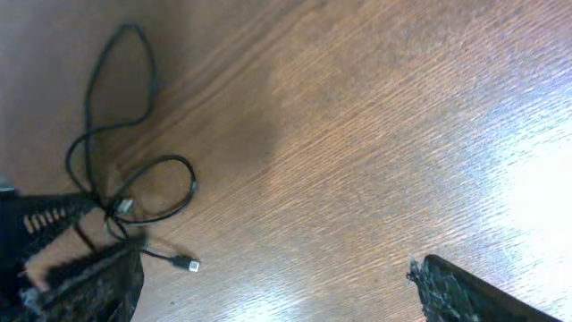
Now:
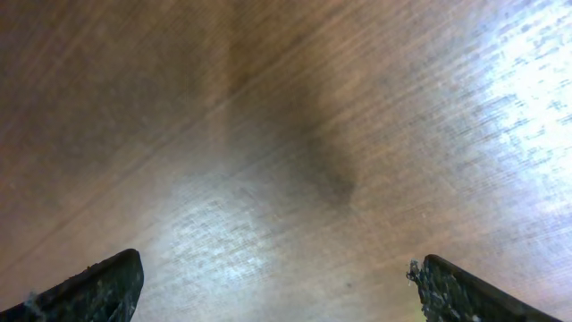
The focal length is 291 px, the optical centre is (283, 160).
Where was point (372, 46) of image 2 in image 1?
[388, 120]
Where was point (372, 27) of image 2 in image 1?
[388, 111]
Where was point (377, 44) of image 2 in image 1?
[390, 119]
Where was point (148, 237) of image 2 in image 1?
[246, 227]
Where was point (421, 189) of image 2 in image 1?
[420, 202]
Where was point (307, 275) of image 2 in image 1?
[347, 269]
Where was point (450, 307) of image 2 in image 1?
on the gripper
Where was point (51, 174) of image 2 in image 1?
[204, 178]
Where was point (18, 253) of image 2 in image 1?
[157, 235]
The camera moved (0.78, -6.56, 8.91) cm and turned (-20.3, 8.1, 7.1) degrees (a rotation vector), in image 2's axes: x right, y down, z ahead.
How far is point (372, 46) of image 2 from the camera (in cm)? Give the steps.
Match in image 1: (388, 120)
Lens distortion: small
With the camera's turn undone = (388, 120) rotated by (20.3, -8.1, -7.1) degrees = (341, -3)
Shift in y = -3 − 46 = -49 px
Pixels from centre = -3 − 160 = -163 px
Depth = (focal length × move down − pixels from centre × move ahead) / shift = (291 × (-6.56) − (-163) × 8.91) / (-49) = (-1908.96 − (-1452.33)) / (-49) = -456.63 / (-49) = 9.3 cm
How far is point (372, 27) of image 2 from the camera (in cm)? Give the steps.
Match in image 1: (388, 111)
Lens distortion: small
With the camera's turn undone = (388, 111) rotated by (20.3, -8.1, -7.1) degrees = (340, -14)
Shift in y = -14 − 27 = -41 px
Pixels from centre = -14 − 160 = -174 px
Depth = (focal length × move down − pixels from centre × move ahead) / shift = (291 × (-6.56) − (-174) × 8.91) / (-41) = (-1908.96 − (-1550.34)) / (-41) = -358.62 / (-41) = 8.7 cm
